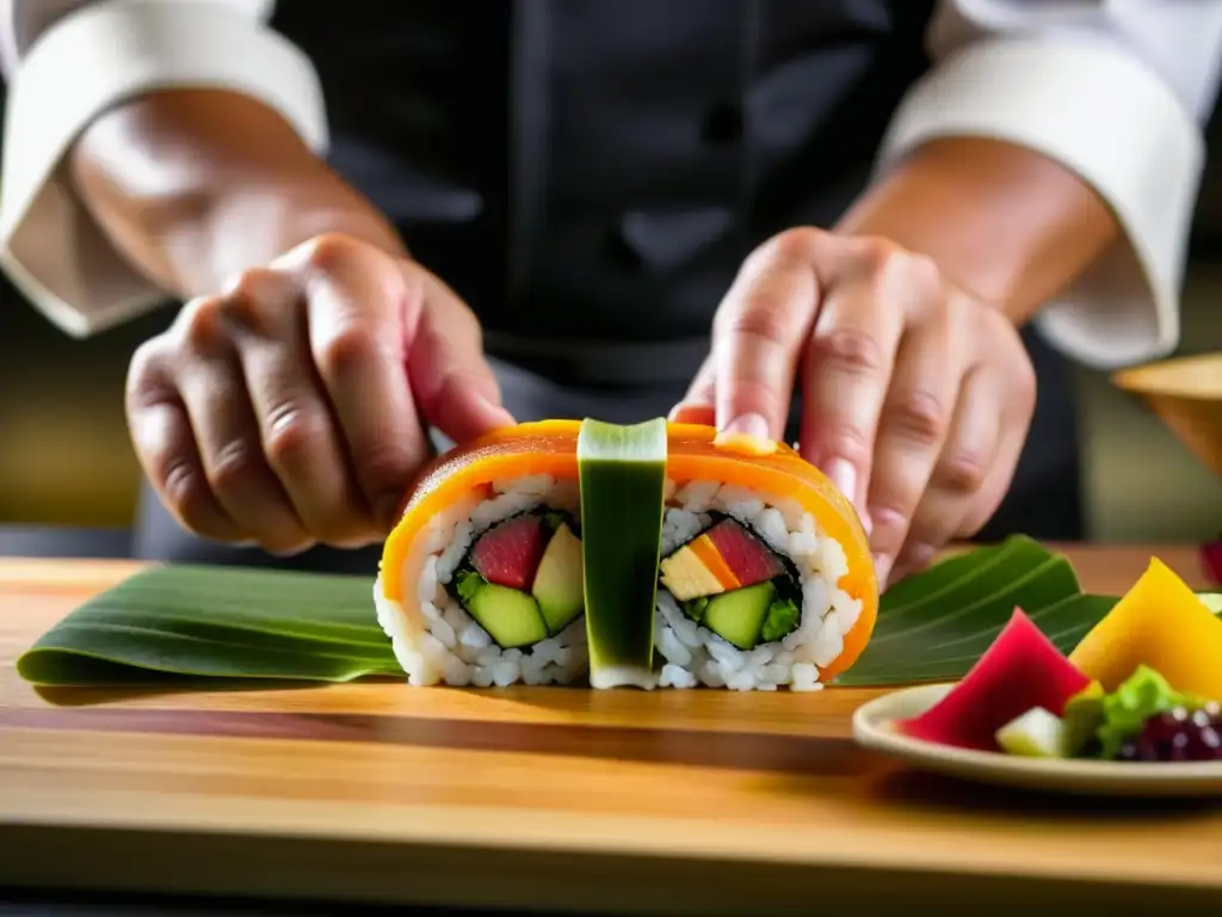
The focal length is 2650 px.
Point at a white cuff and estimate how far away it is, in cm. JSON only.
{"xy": [1103, 152], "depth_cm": 86.9}
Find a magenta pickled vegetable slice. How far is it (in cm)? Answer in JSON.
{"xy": [1001, 689], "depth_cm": 59.5}
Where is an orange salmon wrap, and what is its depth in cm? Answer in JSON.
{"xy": [701, 549], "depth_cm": 67.1}
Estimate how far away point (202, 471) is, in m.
0.754
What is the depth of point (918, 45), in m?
0.957
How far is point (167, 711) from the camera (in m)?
0.647
